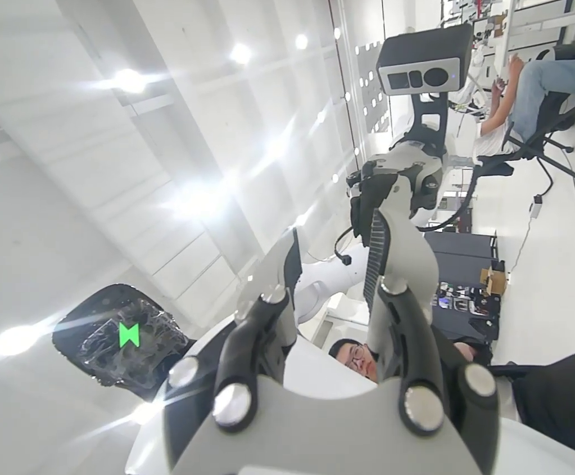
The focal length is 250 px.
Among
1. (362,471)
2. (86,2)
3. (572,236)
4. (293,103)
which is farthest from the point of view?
(293,103)

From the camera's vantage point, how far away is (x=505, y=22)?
168.9 centimetres

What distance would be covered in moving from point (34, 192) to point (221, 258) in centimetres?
213.8

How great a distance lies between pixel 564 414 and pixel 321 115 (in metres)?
5.474

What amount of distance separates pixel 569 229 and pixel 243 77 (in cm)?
445.2

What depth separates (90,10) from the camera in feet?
9.988

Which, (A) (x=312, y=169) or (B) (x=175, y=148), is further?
(A) (x=312, y=169)

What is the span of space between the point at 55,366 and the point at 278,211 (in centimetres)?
326.5

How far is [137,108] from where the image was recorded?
10.798ft

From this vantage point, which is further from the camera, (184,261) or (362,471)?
(184,261)

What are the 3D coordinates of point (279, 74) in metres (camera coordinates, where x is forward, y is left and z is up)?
(4.322, 0.112, 2.839)

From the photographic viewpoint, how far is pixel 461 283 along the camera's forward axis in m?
4.060

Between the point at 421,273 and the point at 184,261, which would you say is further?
the point at 184,261

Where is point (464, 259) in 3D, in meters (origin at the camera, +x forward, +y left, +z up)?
(4.181, -3.319, -0.419)

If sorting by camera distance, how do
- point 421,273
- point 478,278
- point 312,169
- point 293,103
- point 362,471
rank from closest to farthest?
1. point 362,471
2. point 421,273
3. point 478,278
4. point 293,103
5. point 312,169

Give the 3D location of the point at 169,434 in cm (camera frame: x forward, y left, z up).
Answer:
(6.8, 2.7, -4.7)

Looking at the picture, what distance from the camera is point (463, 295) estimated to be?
13.101ft

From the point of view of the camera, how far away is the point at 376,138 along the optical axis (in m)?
6.205

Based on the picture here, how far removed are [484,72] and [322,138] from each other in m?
3.473

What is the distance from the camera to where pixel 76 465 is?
10.517 ft

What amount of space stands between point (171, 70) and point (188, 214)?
5.907 ft

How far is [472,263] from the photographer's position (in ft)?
13.376

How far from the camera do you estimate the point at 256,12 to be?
3.937 m
